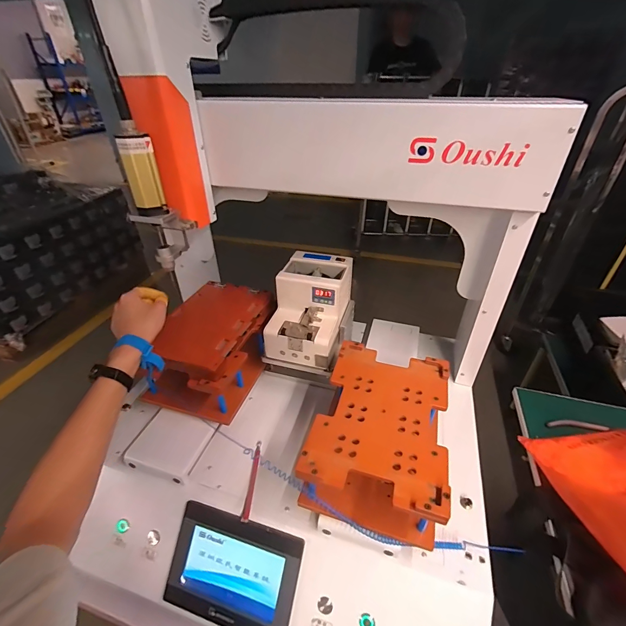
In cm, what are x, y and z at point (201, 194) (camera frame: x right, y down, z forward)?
(-19.8, -21.1, 58.7)

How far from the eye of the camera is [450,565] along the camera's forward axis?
1.508 ft

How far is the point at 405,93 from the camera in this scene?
0.51 meters

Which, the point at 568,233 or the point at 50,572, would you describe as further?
the point at 568,233

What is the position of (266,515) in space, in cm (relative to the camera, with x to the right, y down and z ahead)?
(-7.2, 31.4, 51.3)

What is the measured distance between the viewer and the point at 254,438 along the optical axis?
61.8 cm

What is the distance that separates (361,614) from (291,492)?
0.598 ft

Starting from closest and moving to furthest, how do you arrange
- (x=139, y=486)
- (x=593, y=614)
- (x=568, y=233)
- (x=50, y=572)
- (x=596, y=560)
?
(x=50, y=572) → (x=593, y=614) → (x=596, y=560) → (x=139, y=486) → (x=568, y=233)

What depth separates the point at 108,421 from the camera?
428mm

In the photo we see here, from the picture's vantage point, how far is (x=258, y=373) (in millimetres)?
678

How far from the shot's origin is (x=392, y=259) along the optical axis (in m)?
2.39

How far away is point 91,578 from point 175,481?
0.18 metres

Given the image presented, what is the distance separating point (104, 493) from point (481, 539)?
606 mm

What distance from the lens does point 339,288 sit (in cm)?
61.9

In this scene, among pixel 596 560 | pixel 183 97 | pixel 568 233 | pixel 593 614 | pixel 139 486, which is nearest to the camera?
pixel 593 614

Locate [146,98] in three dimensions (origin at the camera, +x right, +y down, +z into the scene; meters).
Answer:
(-0.240, -0.310, 0.477)

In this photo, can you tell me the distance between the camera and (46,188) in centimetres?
206.5

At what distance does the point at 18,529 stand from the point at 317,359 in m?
0.44

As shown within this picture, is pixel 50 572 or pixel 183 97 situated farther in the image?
pixel 183 97

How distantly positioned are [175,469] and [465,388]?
58.2 cm

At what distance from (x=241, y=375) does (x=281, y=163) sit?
401 millimetres

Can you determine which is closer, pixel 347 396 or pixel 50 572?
pixel 50 572

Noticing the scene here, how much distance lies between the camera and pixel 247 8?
21.38 inches
